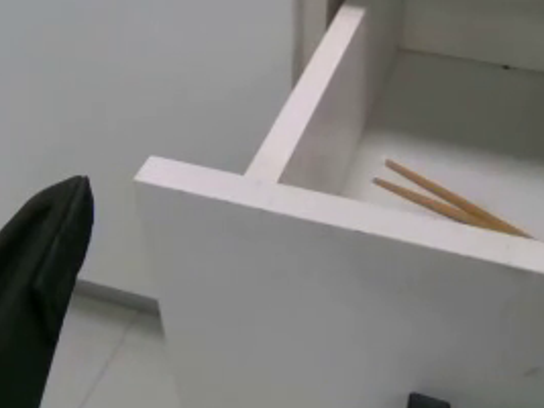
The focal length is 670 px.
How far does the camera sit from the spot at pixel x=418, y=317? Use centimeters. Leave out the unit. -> 29.1
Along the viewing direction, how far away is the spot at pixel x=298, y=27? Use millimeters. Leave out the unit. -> 496
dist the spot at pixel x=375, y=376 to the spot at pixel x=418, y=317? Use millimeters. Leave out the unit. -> 53
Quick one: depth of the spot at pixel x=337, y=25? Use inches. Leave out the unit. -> 18.2
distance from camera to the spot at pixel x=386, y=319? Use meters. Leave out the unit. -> 0.298
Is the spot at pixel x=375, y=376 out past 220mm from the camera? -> Yes.
